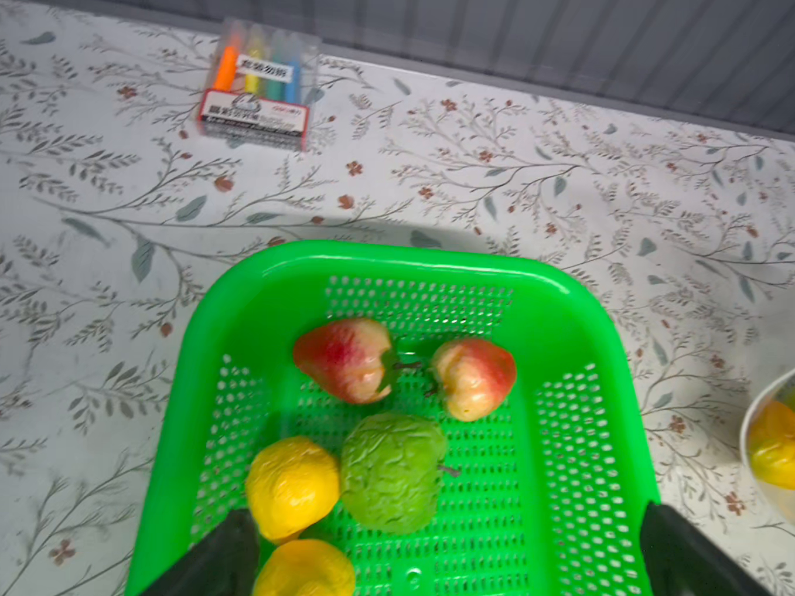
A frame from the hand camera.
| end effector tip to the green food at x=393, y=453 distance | 5.7 inches |
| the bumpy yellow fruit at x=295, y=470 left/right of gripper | Left |
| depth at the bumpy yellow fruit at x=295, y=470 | 9.1 inches |
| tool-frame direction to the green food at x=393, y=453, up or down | Down |
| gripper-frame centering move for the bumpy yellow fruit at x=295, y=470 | 3.5 inches left and 3.8 inches down |
